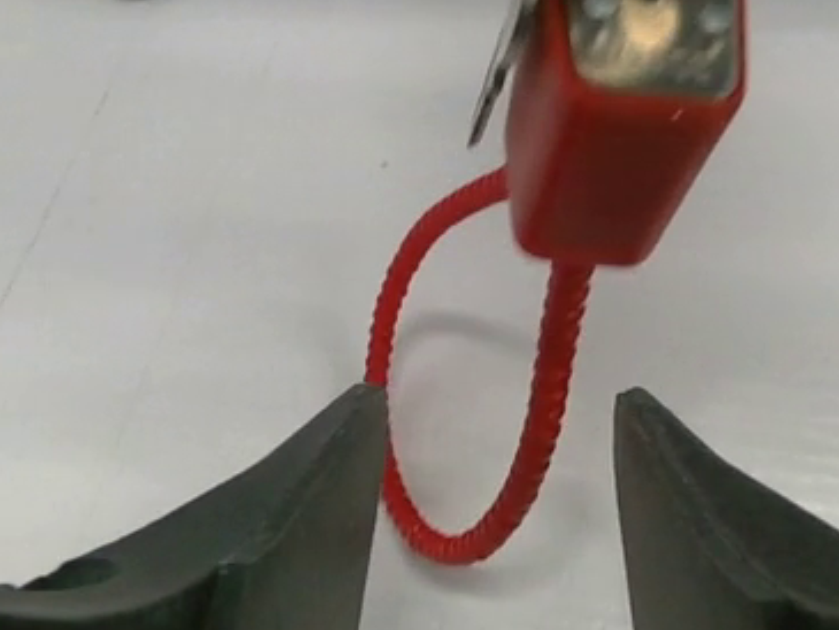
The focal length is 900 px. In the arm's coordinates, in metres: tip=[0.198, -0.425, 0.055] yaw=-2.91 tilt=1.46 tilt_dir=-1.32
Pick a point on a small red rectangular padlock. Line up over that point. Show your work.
Small red rectangular padlock: at (633, 79)
Where the gripper would land: (525, 492)
Error right in the image ≈ 0.023 m
Error up in the image ≈ -0.010 m (measured parallel to the ground, though from here the point appears above the landing spot)
Image right, in the arm's axes = (cos(yaw), sin(yaw)) = (cos(-2.91), sin(-2.91)) = (-0.973, -0.230)
Image up, in the arm's axes = (-sin(yaw), cos(yaw)) = (0.230, -0.973)
Move = error right × image right + error up × image up = 0.023 × (-0.973, -0.230) + (-0.010) × (0.230, -0.973) = (-0.025, 0.004) m
Goal = tip + move = (0.198, -0.425) + (-0.025, 0.004) = (0.173, -0.421) m
Distance to move = √((-0.025)² + 0.004²) = 0.025 m
Lined up before moving (within 0.02 m)? 0.025 ≥ 0.02, so no
